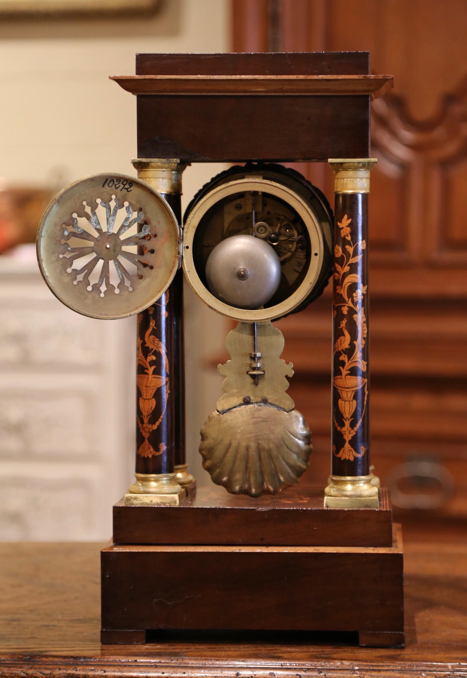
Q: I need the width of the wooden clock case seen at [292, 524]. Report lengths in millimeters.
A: Something like 222 millimeters.
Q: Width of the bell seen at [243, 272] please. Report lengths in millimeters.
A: Roughly 63 millimeters.
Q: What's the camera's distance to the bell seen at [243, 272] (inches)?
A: That's 42.1 inches.
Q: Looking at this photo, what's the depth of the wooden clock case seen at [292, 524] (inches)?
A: About 41.9 inches.
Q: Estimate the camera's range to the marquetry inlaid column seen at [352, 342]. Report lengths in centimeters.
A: Roughly 107.0 centimeters.
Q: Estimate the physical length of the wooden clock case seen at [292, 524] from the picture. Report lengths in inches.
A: I'd put the wooden clock case seen at [292, 524] at 18.7 inches.
